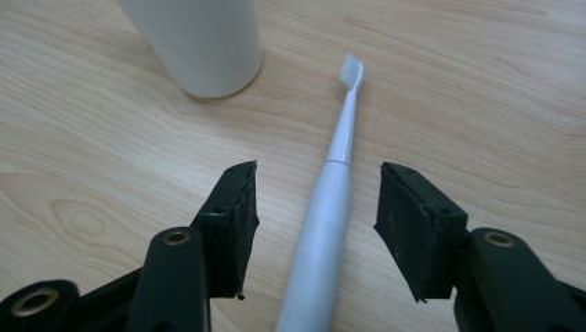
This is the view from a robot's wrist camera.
* **true distance the spot at 463,197 to the toothbrush seen at 325,201:** 8.5 cm
* **true distance the spot at 14,87 to the spot at 535,22:** 41.6 cm
* **true distance the spot at 288,198 to the spot at 463,108:** 13.2 cm
* **true distance the spot at 452,248 to the spot at 503,94:** 18.2 cm
